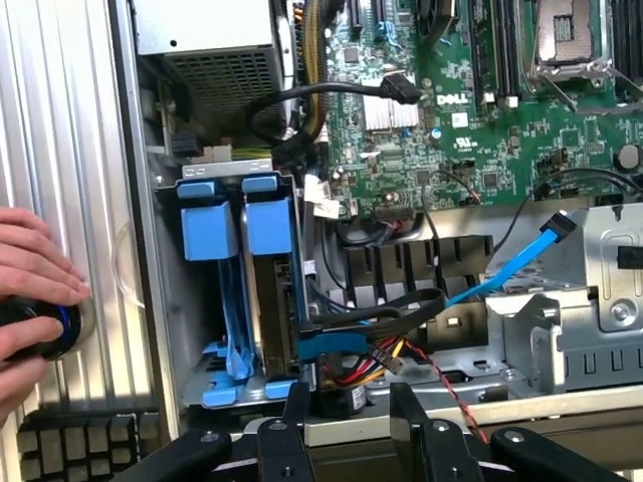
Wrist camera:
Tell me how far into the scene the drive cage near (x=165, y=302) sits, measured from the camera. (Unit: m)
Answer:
0.190
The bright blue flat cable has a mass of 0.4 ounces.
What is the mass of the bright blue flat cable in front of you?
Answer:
0.4 ounces
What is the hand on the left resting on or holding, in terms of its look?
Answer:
a dark, rounded object
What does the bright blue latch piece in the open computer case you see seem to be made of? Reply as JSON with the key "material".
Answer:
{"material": "plastic"}
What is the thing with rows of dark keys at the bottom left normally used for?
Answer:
typing
